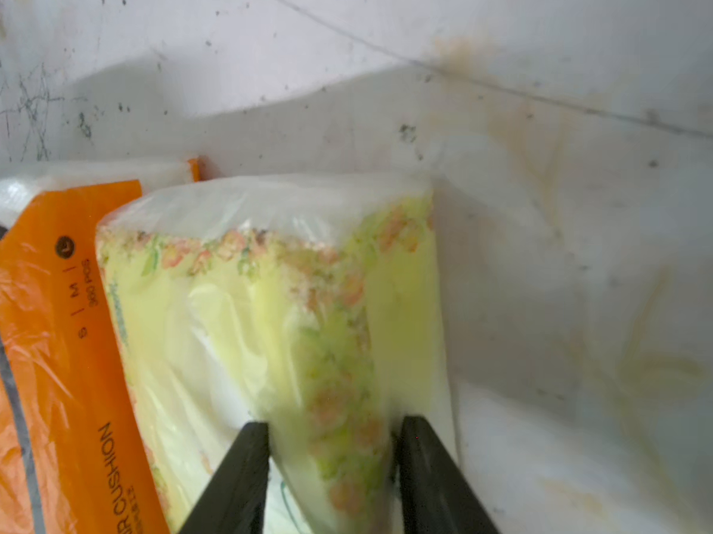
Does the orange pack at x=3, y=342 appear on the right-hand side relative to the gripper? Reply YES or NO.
NO

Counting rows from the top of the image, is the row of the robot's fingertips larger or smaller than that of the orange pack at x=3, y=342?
The row number is larger for the robot's fingertips.

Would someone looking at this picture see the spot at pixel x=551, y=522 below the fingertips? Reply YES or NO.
YES.

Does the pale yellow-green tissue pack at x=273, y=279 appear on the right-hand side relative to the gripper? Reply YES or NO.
NO

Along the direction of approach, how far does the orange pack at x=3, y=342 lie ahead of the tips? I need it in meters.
0.022 meters more.

